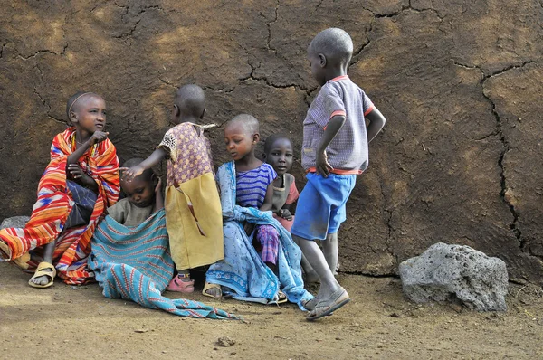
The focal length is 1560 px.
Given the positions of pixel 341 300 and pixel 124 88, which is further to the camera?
pixel 124 88

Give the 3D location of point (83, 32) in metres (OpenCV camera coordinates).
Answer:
(-1.30, -1.03, 10.85)

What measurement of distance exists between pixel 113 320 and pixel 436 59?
3289mm

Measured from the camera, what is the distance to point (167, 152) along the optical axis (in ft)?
31.2

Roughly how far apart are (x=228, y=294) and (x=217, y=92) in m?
1.75

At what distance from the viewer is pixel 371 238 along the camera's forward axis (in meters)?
10.4

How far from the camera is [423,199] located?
33.6 ft

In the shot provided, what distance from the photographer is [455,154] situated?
10.2m

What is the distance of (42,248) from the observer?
32.8 feet

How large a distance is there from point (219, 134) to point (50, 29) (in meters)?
1.41

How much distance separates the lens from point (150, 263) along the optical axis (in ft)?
32.3

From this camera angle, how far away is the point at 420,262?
30.6 ft

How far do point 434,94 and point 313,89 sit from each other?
86cm

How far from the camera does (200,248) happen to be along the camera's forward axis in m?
9.65

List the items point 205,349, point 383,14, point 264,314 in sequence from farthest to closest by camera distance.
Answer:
point 383,14 > point 264,314 > point 205,349

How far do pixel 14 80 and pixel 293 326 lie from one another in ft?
11.9

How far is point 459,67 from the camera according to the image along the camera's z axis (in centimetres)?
1018

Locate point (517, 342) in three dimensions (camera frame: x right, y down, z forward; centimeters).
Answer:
(126, 83, 799)

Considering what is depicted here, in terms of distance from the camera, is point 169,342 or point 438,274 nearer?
point 169,342

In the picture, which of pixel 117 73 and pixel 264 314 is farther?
pixel 117 73

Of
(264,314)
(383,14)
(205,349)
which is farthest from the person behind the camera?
(383,14)

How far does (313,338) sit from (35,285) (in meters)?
2.29

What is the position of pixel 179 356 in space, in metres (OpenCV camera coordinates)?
(-0.41, 0.79, 6.96)
